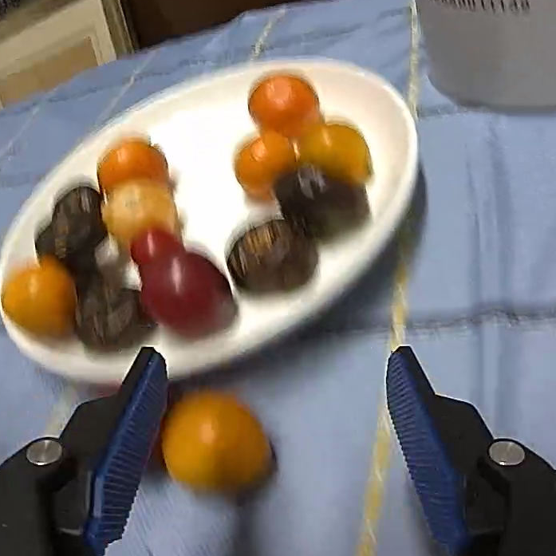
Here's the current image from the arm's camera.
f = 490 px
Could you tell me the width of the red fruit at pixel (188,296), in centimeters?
3.8 cm
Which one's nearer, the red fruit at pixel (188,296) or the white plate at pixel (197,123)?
The red fruit
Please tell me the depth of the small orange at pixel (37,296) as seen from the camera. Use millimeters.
212 mm
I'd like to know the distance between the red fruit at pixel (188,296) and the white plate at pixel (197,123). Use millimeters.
196 mm
